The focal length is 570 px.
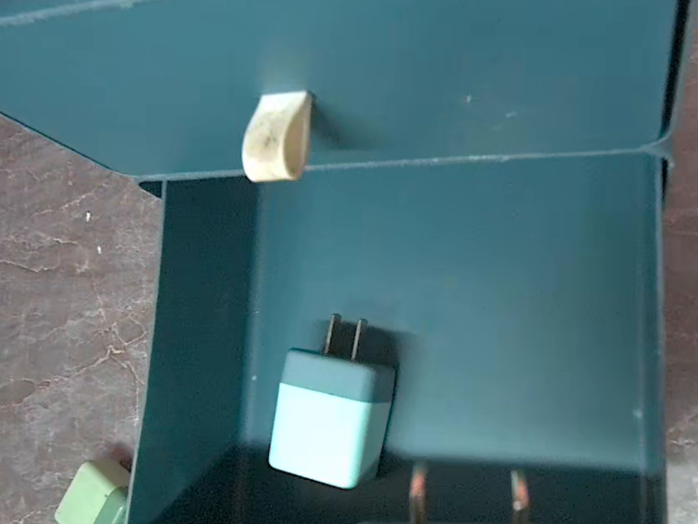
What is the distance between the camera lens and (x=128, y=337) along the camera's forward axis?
424 mm

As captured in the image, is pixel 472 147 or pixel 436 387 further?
pixel 436 387

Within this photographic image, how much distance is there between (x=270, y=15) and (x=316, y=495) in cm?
18.2

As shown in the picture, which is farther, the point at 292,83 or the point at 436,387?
the point at 436,387

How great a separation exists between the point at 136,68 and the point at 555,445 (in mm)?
174

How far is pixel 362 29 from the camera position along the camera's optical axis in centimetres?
12.5

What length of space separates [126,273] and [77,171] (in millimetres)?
102

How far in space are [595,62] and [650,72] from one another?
0.040 ft

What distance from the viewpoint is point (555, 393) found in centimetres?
20.6

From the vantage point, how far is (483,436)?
8.53 inches

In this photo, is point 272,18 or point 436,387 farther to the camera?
point 436,387

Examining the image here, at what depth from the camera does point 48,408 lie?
43.9 cm

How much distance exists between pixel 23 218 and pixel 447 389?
15.99 inches

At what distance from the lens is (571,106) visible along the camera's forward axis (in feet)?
0.436

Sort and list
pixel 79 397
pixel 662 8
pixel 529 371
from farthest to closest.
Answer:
pixel 79 397 > pixel 529 371 > pixel 662 8

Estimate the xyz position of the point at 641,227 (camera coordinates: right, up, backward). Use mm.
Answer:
(108, 12, -194)

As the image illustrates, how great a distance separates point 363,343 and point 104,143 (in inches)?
4.56

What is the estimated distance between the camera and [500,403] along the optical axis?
21.6cm

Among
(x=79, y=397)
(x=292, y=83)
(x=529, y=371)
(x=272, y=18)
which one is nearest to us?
(x=272, y=18)

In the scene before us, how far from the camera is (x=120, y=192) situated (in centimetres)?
46.6

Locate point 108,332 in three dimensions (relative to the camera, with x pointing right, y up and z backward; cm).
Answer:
(-16.2, -4.9, -43.4)

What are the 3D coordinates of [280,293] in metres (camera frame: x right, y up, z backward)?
(-0.029, -0.015, -0.274)

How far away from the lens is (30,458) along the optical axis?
433mm
